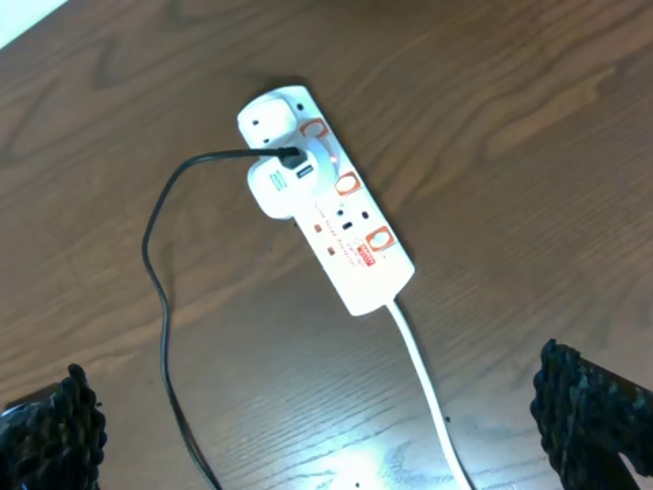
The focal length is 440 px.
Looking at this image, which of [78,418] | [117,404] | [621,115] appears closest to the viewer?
[78,418]

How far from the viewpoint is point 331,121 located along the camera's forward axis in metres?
0.399

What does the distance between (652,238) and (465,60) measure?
210 millimetres

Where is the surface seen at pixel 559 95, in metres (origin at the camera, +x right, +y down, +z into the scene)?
(0.194, -0.124, 0.374)

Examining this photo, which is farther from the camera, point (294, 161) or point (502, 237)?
point (502, 237)

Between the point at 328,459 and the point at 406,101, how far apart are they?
326 millimetres

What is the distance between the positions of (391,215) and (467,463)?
0.725 ft

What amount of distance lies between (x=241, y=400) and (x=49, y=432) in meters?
0.346

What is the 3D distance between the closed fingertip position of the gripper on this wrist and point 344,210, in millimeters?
283

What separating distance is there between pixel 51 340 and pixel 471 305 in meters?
0.409

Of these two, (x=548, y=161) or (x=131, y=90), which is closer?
(x=548, y=161)

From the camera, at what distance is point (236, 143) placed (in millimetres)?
410

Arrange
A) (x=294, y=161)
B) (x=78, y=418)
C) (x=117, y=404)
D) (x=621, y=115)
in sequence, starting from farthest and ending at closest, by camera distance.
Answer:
(x=117, y=404), (x=621, y=115), (x=294, y=161), (x=78, y=418)

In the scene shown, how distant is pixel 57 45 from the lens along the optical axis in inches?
17.16

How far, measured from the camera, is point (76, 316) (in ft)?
1.408

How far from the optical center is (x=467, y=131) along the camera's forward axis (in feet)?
1.261

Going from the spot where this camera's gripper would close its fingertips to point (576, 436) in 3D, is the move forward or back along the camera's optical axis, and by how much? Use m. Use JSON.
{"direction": "back", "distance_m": 0.017}

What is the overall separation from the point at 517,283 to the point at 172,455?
35.4 cm

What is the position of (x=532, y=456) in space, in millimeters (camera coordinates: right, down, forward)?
(171, 176, 375)

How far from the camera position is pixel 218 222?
41.1 centimetres

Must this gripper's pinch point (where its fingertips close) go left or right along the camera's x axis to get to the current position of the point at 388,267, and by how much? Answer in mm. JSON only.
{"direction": "right", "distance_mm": 55}

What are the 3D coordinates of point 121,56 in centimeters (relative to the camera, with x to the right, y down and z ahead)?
(-20.4, -18.8, 42.6)

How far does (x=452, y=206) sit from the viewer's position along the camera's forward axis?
0.385 m

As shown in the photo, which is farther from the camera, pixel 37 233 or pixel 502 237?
pixel 37 233

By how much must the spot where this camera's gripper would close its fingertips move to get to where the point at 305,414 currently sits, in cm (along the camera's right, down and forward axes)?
(-1.4, 11.9, 30.4)

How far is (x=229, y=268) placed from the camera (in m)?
0.409

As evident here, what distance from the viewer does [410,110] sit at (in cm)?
39.1
